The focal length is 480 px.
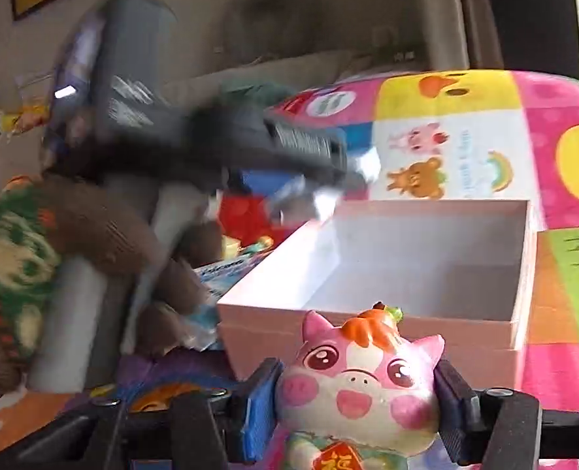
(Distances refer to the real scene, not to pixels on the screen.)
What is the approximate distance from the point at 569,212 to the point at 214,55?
1312mm

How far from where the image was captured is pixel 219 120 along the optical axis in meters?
0.197

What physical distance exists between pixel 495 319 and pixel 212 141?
26.4 cm

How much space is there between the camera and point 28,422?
346 millimetres

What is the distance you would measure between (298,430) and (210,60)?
158.6cm

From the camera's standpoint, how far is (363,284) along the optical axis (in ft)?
1.463

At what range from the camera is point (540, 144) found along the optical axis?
52.0 centimetres

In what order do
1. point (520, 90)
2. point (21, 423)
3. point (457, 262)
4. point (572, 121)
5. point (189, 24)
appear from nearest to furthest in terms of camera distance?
point (21, 423)
point (457, 262)
point (572, 121)
point (520, 90)
point (189, 24)

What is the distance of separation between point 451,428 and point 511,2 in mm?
1106

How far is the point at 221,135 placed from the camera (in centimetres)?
19.6

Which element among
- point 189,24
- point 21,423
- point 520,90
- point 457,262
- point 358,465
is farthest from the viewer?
point 189,24

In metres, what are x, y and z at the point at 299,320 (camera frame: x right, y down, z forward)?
(0.006, 0.052, 0.292)

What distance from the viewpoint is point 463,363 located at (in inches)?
9.82

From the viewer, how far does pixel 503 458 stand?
6.4 cm

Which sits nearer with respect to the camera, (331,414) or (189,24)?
(331,414)

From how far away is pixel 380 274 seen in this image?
457mm

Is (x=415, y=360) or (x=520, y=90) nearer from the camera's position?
(x=415, y=360)

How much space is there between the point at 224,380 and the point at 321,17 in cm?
126.3

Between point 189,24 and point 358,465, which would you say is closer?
point 358,465

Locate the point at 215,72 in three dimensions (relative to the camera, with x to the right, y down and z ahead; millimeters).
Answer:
(-248, -522, 1507)

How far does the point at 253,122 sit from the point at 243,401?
0.438ft

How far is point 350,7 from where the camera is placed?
135.6cm

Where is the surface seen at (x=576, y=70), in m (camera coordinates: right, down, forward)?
(0.673, -0.408, 0.975)
